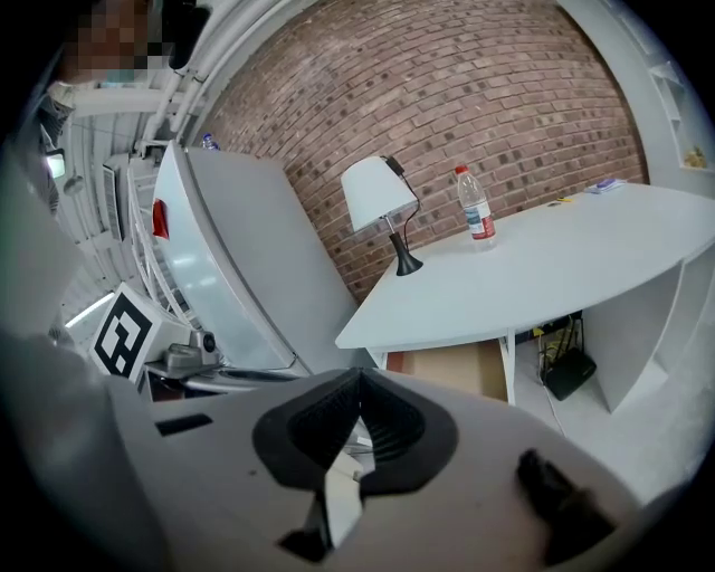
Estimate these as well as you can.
pixel column 493, row 226 range from camera:
14 inches
pixel column 284, row 267 distance from viewpoint:
23 inches
pixel column 403, row 349 vs pixel column 434, row 208 farther:
pixel column 434, row 208
Euclidean pixel column 285, row 323–pixel column 403, row 349:
15 inches
nearer of pixel column 285, row 323 and pixel column 431, row 277:
pixel column 431, row 277
